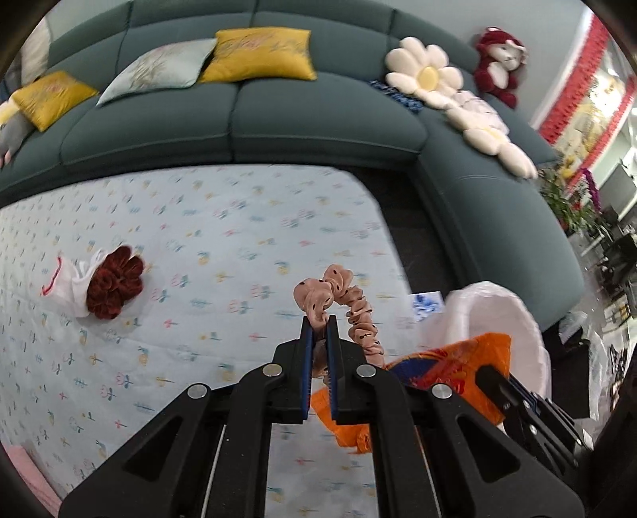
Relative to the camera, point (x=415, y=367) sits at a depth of 150 millimeters.
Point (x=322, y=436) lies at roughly 194 millimeters from the camera.
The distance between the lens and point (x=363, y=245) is 331 millimeters.
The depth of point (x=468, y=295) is 282 millimeters.
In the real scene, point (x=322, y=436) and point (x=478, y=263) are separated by 595 millimeters, point to point.
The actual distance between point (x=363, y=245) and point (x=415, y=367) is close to 204 millimeters.
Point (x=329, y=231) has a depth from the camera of 332 millimeters.
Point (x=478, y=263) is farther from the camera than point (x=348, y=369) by 492 millimeters.
